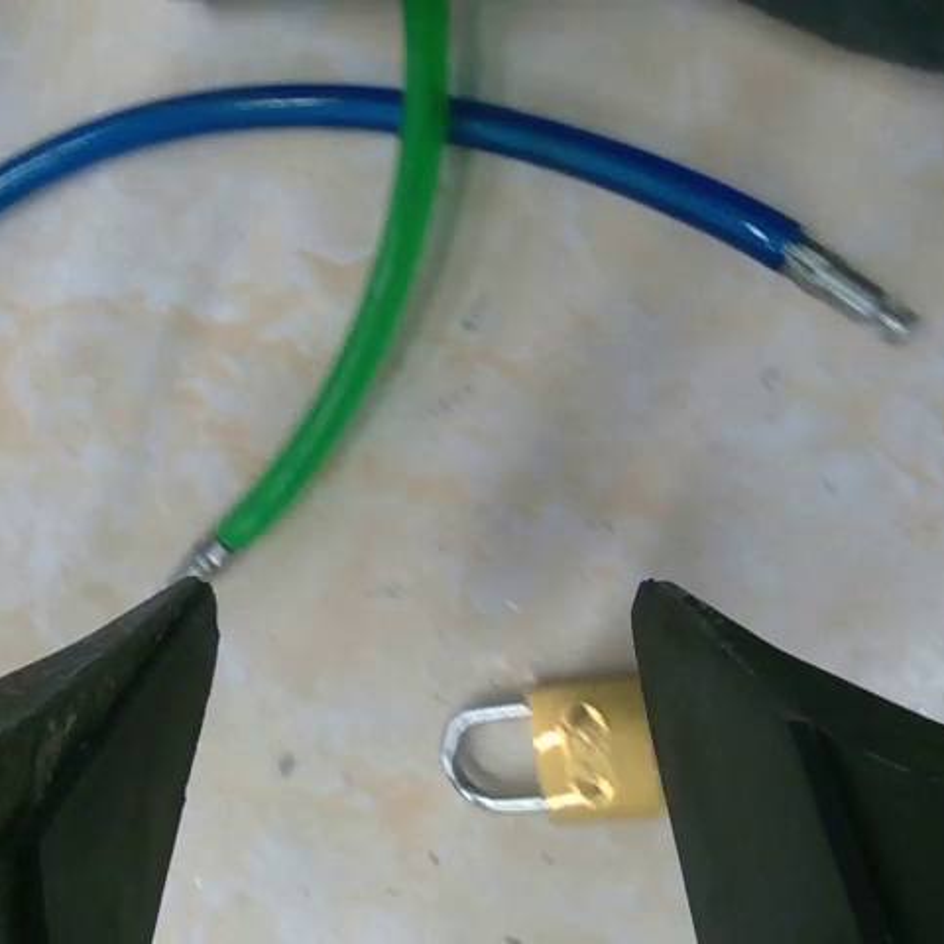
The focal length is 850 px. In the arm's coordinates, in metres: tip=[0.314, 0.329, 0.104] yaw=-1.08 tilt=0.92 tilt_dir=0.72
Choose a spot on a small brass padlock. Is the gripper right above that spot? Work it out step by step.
Small brass padlock: pixel (569, 752)
Spot straight below the gripper: (528, 557)
Error right in the picture ≈ 0.013 m
Error up in the picture ≈ -0.049 m
Picture right, in the arm's axes = (cos(yaw), sin(yaw)) = (cos(-1.08), sin(-1.08)) = (0.471, -0.882)
Picture up, in the arm's axes = (-sin(yaw), cos(yaw)) = (0.882, 0.471)
Move = error right × picture right + error up × picture up = 0.013 × (0.471, -0.882) + (-0.049) × (0.882, 0.471) = (-0.037, -0.035) m
Target = tip + move = (0.314, 0.329) + (-0.037, -0.035) = (0.277, 0.294) m
Length of the move = √((-0.037)² + (-0.035)²) = 0.051 m
Lined up (within 0.02 m)? 0.051 ≥ 0.02, so no
